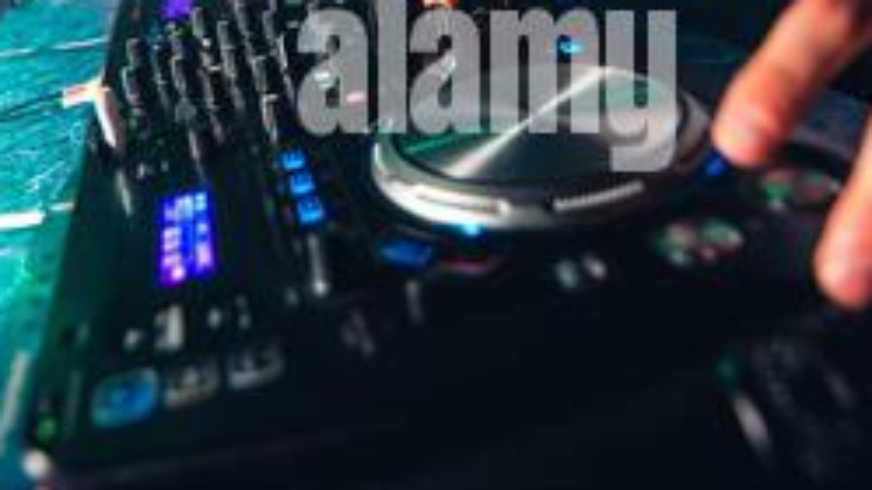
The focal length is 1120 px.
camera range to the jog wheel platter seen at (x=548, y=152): 55.8 centimetres.
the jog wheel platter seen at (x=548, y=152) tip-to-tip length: 16.5 centimetres.
